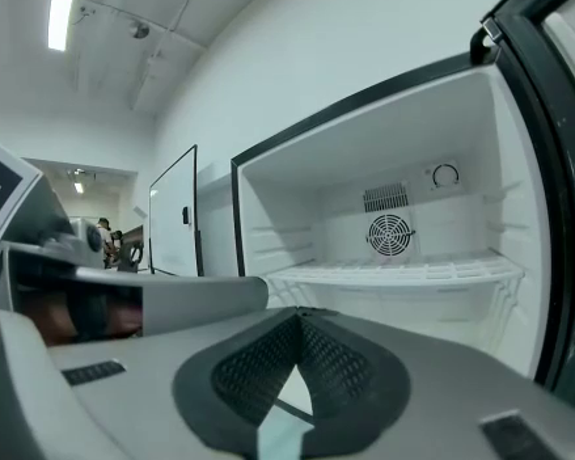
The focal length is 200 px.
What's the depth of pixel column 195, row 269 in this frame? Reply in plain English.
I'd estimate 1.13 m.
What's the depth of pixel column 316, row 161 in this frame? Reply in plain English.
I'd estimate 0.31 m.
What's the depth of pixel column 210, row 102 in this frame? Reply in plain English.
I'd estimate 1.30 m.
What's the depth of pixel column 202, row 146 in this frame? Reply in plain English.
I'd estimate 1.34 m.
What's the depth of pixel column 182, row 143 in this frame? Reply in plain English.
I'd estimate 1.61 m.
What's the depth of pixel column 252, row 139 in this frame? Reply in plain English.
I'd estimate 0.97 m.
